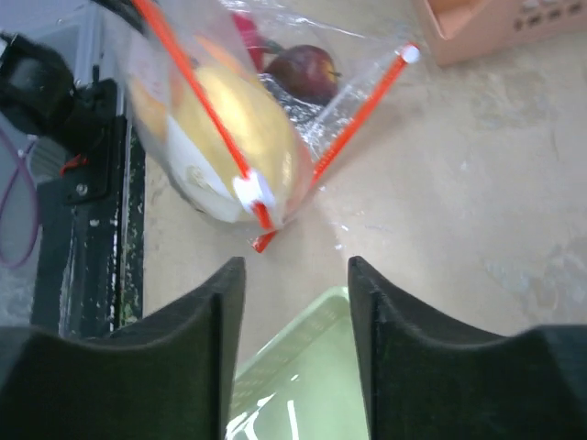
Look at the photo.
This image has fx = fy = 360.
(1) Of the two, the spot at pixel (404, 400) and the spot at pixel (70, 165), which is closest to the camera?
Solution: The spot at pixel (404, 400)
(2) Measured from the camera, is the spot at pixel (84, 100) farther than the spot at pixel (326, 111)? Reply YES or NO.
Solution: YES
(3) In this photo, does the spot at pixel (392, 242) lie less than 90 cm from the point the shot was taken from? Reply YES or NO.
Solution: YES
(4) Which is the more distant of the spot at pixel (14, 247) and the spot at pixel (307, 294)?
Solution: The spot at pixel (14, 247)
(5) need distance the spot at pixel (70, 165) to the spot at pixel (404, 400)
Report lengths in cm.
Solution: Approx. 54.8 cm
